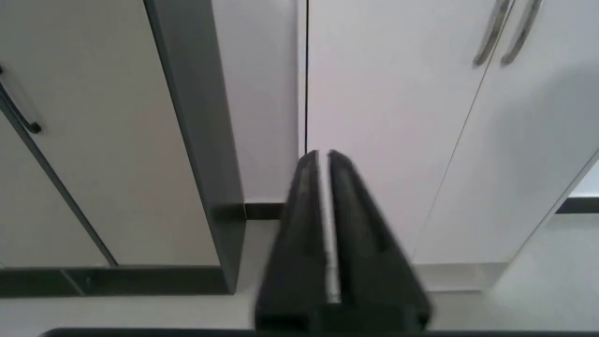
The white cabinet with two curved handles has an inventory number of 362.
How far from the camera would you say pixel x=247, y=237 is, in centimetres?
89.5
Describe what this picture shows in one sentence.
A dark, blurry gripper is in front of white and grey cabinets with metal handles, standing on a pale floor.
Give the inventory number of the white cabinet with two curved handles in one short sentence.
The white cabinet's inventory number is 362.
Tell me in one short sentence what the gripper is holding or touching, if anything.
The gripper doesn't appear to be holding or touching anything.
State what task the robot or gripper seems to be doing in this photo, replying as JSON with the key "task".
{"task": "unclear"}
